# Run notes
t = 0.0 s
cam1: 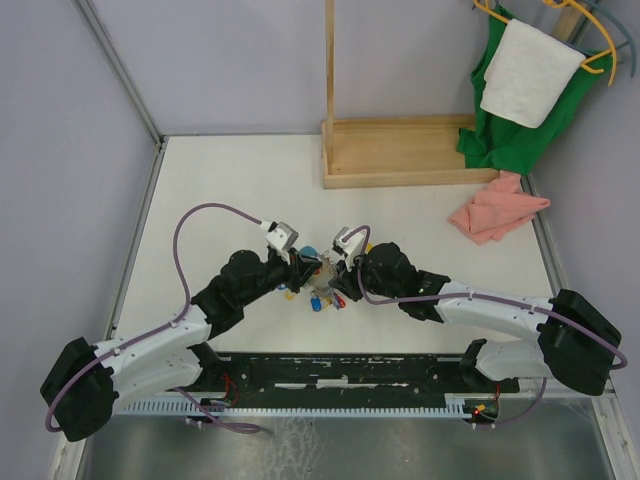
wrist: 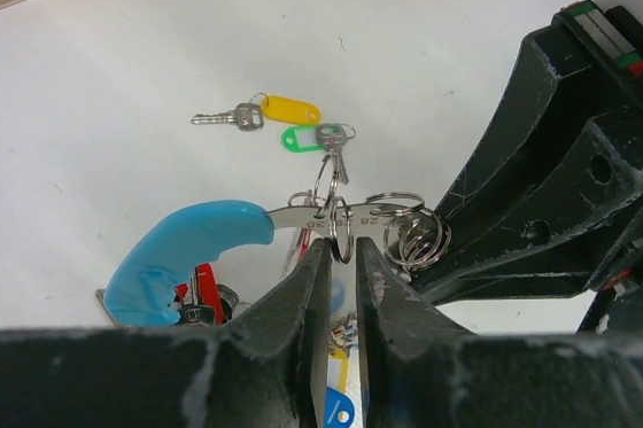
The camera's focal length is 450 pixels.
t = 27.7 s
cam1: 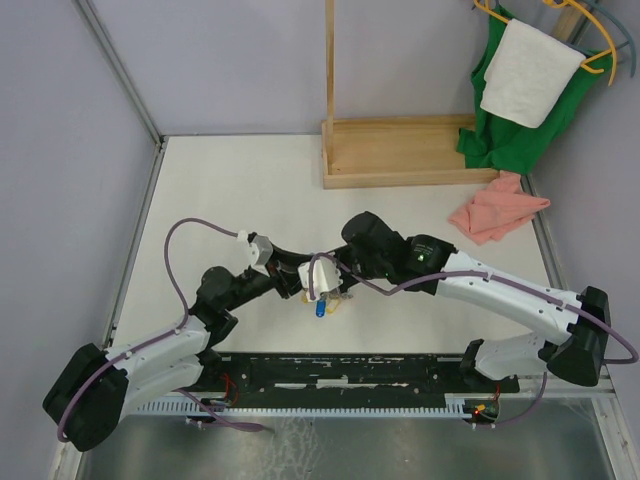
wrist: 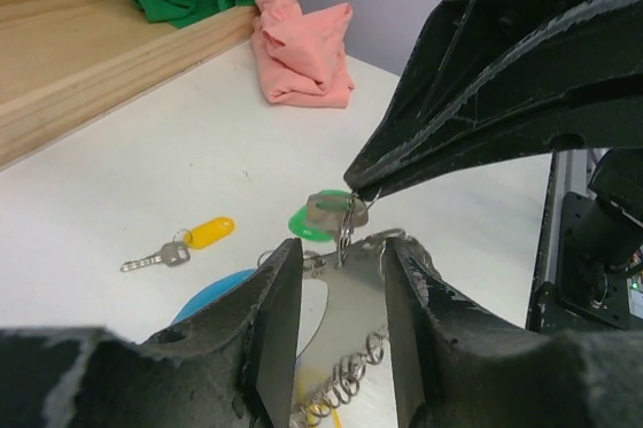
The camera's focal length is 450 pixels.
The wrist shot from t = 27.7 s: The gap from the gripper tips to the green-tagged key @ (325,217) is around 0.027 m.
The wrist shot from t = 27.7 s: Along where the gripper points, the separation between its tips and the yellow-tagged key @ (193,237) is 0.134 m.
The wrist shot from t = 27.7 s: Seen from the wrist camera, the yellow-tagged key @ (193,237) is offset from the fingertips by 0.131 m left.
